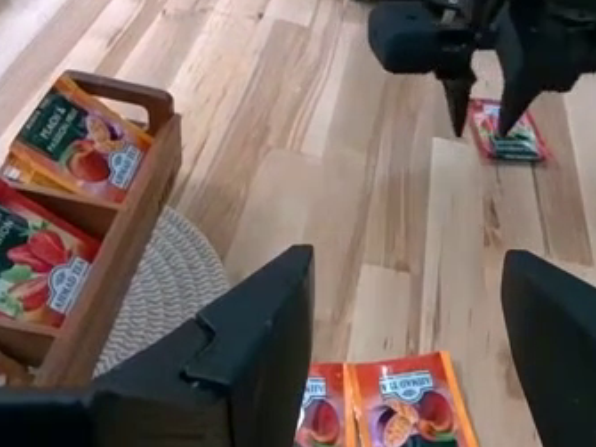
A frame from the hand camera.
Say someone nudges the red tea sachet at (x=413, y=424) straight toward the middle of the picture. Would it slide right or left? Left
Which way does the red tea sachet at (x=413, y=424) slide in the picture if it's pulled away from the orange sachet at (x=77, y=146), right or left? Right
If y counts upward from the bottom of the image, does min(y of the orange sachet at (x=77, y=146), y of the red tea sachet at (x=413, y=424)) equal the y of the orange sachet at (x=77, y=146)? No
